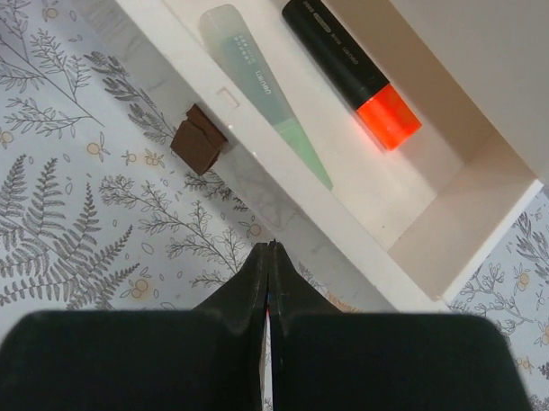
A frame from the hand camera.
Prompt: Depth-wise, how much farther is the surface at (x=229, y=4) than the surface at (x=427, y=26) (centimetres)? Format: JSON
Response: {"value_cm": 5.5}

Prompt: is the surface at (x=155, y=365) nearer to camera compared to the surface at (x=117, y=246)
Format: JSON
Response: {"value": true}

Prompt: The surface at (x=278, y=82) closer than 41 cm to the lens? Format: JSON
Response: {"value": true}

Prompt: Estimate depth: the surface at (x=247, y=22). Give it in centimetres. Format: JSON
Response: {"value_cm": 20.4}

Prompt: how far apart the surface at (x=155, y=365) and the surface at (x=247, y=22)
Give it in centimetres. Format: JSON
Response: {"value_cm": 21.1}

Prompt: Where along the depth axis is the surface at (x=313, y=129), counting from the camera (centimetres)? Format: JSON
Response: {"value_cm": 20.8}

